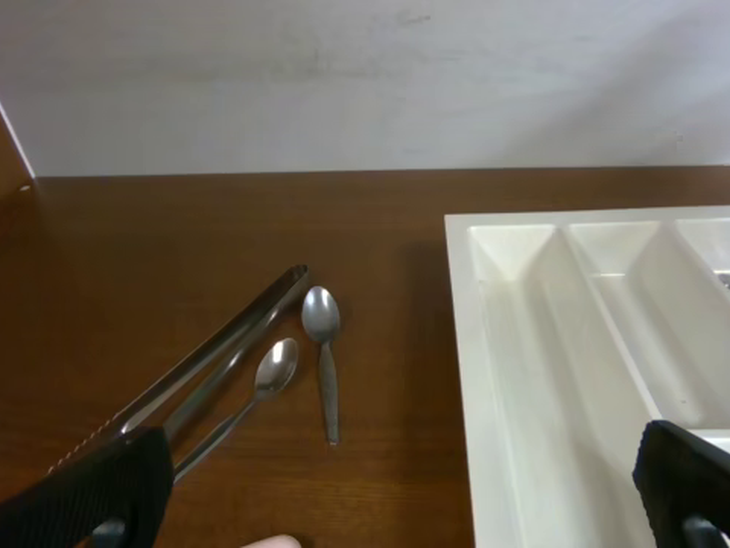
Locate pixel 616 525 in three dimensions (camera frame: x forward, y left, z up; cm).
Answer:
(23.6, -12.7, -12.7)

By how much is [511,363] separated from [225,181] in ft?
1.48

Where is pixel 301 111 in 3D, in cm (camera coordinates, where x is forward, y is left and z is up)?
(60.0, 7.4, 19.4)

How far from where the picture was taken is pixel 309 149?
62.4cm

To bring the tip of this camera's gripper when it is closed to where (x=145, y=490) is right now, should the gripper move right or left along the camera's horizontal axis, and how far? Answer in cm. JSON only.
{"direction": "left", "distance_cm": 4.6}

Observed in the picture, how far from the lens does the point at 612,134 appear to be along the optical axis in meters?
0.55

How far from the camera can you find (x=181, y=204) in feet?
1.97

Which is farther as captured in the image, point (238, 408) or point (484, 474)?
point (238, 408)

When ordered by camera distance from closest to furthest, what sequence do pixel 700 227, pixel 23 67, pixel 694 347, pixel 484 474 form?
pixel 484 474 < pixel 694 347 < pixel 700 227 < pixel 23 67

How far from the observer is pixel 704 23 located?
0.48 metres

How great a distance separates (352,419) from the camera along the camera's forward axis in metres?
0.31

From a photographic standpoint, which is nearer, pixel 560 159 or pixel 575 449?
pixel 575 449

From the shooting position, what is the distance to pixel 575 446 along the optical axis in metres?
0.28

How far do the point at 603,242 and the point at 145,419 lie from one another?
357 mm

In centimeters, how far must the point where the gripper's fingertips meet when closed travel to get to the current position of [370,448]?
20.6

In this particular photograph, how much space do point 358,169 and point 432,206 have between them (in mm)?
138

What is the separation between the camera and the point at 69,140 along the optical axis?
67.3 cm

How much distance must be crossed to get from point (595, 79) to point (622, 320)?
30.8 cm

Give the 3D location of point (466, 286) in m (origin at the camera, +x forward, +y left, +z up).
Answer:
(0.331, -0.069, -0.009)

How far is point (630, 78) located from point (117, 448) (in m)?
0.60

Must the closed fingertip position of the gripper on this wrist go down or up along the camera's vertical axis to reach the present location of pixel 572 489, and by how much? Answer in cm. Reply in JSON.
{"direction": "down", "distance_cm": 8.2}

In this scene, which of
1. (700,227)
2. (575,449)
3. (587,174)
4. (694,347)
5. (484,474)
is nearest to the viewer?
(484,474)

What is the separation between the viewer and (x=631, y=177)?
0.54 metres

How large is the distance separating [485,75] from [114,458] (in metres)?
0.55

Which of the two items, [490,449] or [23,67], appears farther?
[23,67]

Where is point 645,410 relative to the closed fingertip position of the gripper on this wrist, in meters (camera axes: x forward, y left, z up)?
(0.139, -0.133, -0.034)

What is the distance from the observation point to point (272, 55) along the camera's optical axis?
22.43 inches
